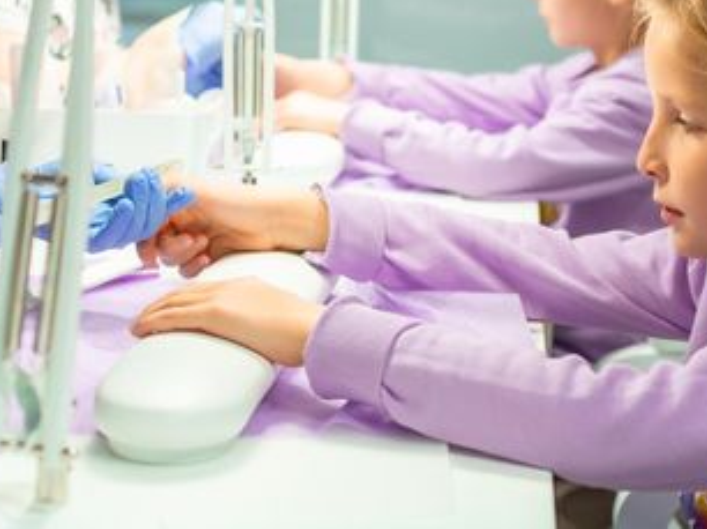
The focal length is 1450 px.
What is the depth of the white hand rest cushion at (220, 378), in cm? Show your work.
Endpoints: (309, 261), (118, 456)
Actual size ~ 13.9 cm
Apparent size = sqrt((309 - 118)**2 + (456 - 261)**2) = 273 px
Depth = focal length * actual size / apparent size = 1450 * 13.9 / 273 = 73.8 cm
